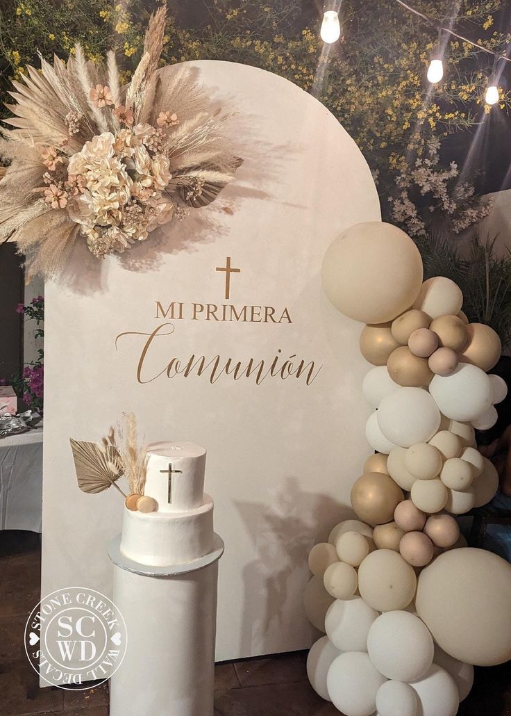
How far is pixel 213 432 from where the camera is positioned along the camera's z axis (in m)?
2.20

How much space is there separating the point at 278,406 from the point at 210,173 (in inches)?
36.5

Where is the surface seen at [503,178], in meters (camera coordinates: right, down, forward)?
(1.51, -1.10, 3.41)

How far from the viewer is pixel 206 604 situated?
1.68 m

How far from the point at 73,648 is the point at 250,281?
5.14ft

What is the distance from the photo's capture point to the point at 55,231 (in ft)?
6.20

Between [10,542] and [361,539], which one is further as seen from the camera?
[10,542]

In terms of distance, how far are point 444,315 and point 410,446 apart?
1.61 feet

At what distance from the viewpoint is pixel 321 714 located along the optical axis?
206 cm

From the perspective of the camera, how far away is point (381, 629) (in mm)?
1888

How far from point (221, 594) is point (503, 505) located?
1264mm

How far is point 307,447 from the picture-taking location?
2.31m

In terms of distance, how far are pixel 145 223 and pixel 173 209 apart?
0.52 ft

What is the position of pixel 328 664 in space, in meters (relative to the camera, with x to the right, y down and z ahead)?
(0.27, 1.14, 2.09)

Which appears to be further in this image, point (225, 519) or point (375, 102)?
point (375, 102)

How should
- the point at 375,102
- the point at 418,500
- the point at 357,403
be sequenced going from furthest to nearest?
the point at 375,102 → the point at 357,403 → the point at 418,500

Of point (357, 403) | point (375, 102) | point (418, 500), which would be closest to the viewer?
point (418, 500)

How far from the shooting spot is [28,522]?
137 inches

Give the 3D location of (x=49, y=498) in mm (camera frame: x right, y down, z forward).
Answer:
(-762, 518, 2068)

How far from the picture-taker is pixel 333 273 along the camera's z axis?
206cm

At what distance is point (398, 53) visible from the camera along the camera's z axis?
3389mm

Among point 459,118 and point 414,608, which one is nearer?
point 414,608

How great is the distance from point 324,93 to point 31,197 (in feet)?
7.29
